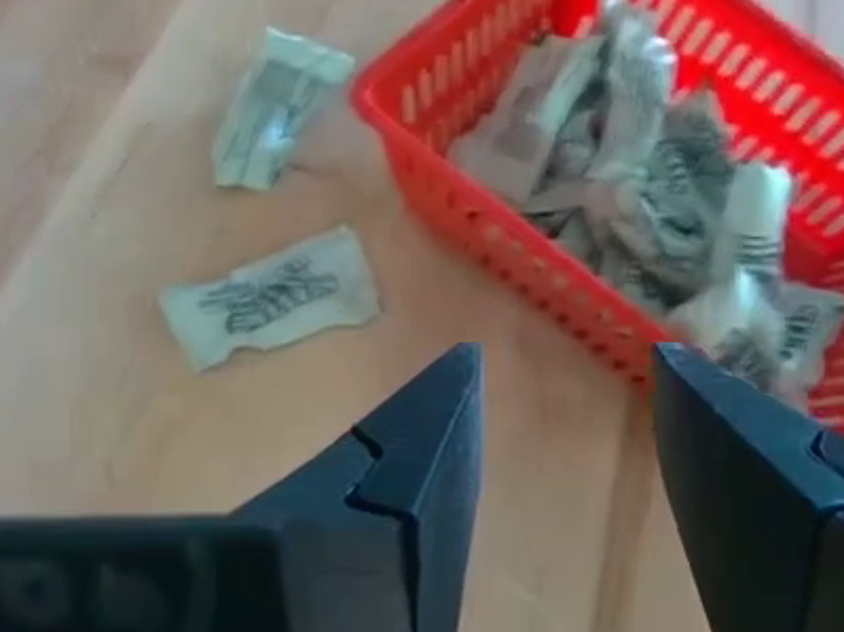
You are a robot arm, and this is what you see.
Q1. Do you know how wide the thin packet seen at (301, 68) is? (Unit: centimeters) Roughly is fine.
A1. Just about 2 centimeters.

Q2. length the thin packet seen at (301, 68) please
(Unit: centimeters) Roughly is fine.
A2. Probably 5 centimeters.

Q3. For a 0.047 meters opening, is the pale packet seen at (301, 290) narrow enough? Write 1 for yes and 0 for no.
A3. 1

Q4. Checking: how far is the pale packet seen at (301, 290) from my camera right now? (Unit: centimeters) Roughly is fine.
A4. It's about 19 centimeters away.

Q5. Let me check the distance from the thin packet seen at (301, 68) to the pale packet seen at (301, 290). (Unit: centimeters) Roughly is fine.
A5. That's roughly 7 centimeters.

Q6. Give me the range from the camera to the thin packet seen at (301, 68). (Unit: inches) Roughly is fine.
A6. Around 8 inches.

